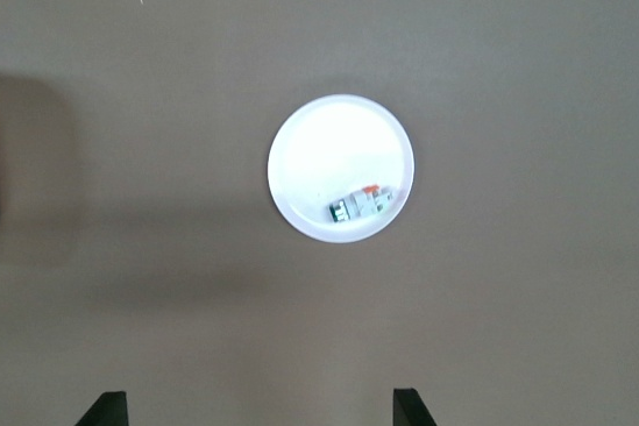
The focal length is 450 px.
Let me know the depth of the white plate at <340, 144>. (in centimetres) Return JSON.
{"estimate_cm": 57.4}
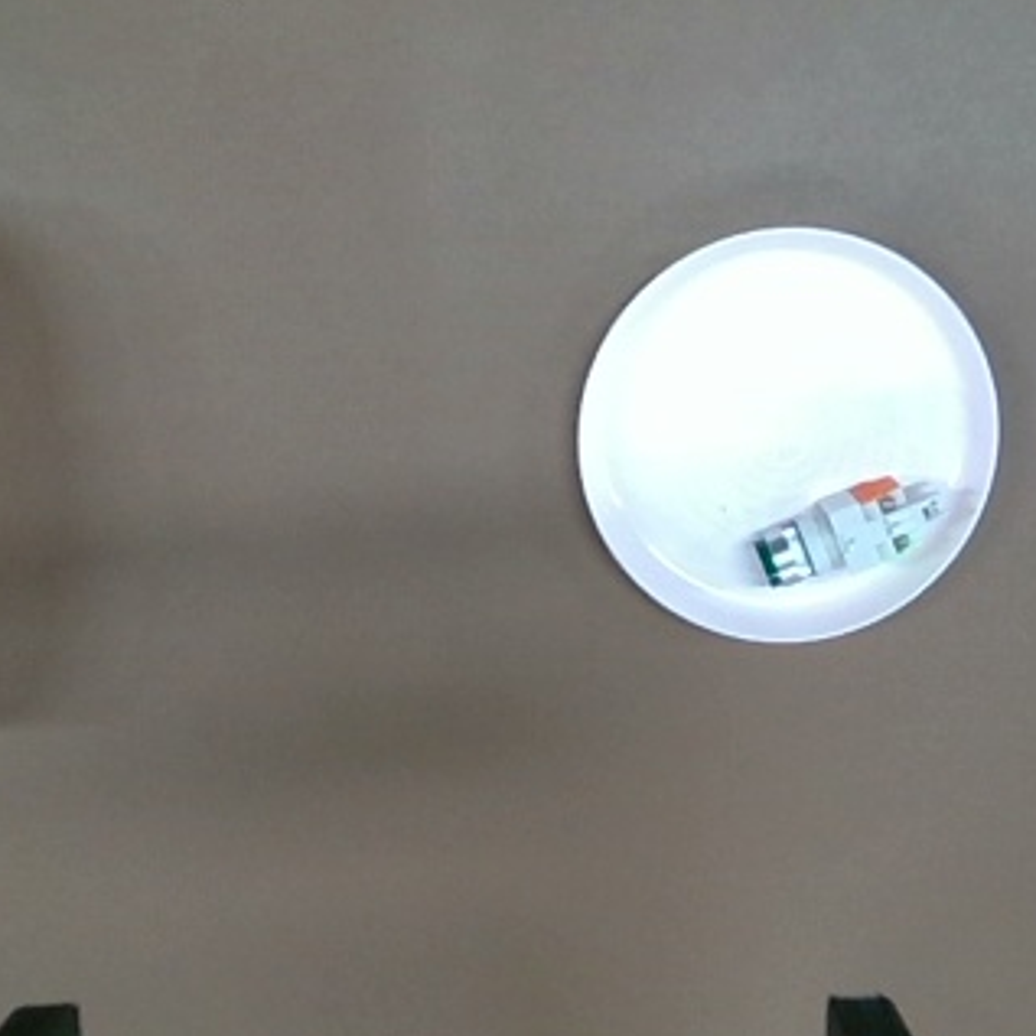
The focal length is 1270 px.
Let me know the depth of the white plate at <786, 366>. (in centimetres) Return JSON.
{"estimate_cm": 56.5}
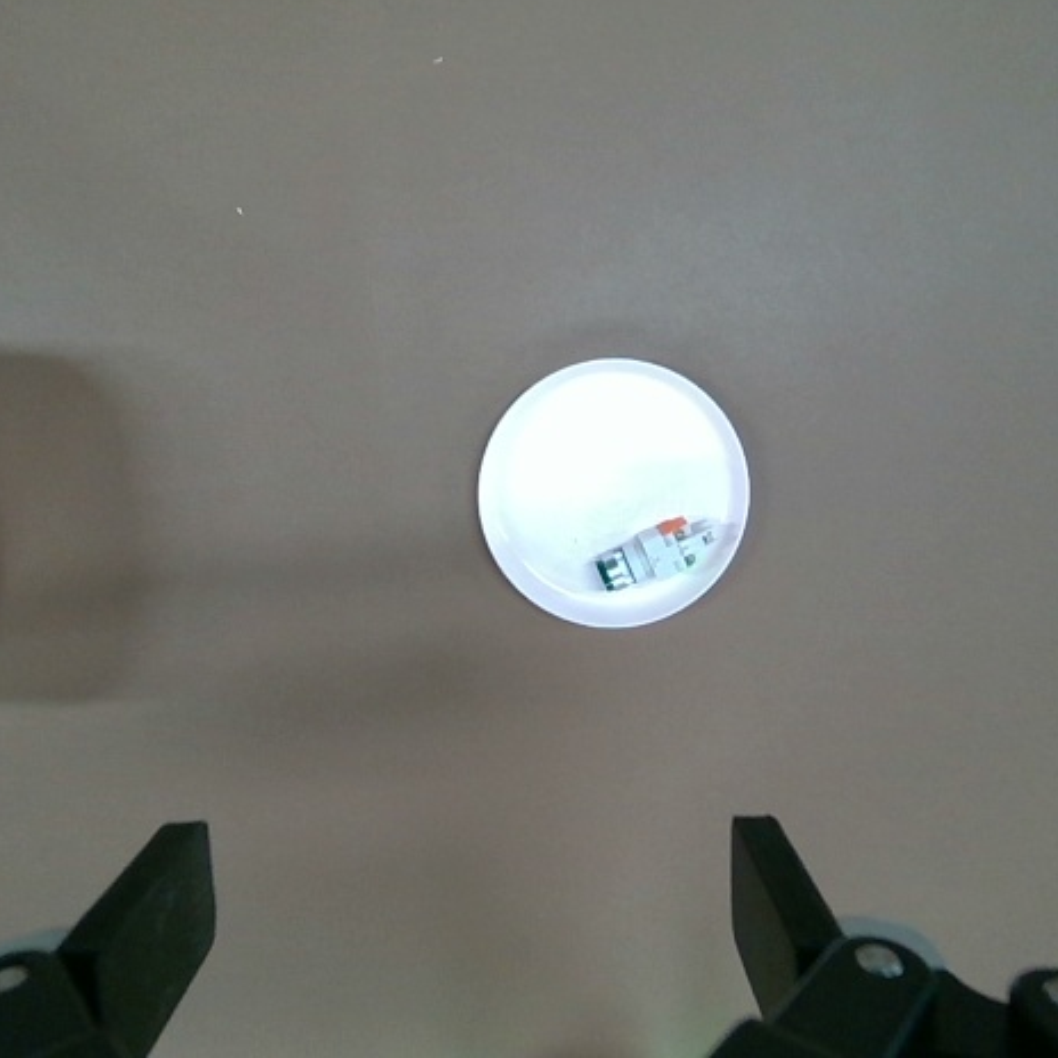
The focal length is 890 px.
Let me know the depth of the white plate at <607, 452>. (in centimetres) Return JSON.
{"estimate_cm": 61.1}
